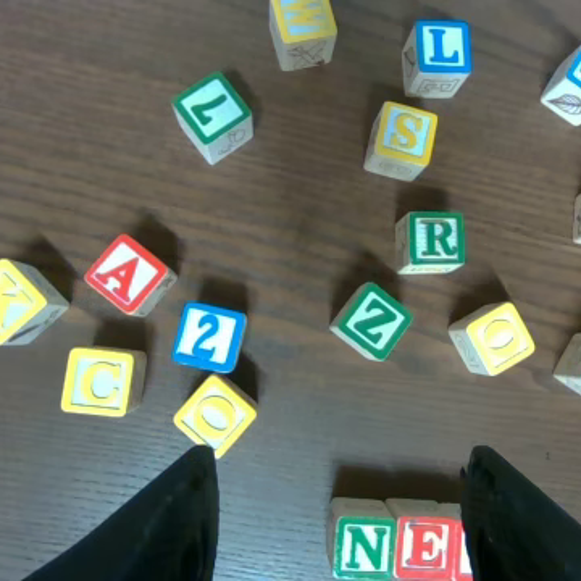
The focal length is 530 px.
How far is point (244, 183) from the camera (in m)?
0.29
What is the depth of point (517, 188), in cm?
31.5
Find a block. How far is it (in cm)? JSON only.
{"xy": [12, 304], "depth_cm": 24.2}
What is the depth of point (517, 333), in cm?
27.5
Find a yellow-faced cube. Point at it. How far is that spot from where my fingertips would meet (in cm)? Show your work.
Where the fingertips would meet: at (331, 476), depth: about 9.5 cm
Yellow-faced cube: at (215, 417), depth: about 25.1 cm
Forward = object depth - fingertip depth = 25.1 - 9.5 = 15.6 cm
Right of the fingertips: about -5.7 cm
Down from the fingertips: about 2.7 cm
Straight-line distance = sqrt(forward^2 + right^2 + down^2) = sqrt(15.6^2 + (-5.7)^2 + 2.7^2) = 16.8 cm
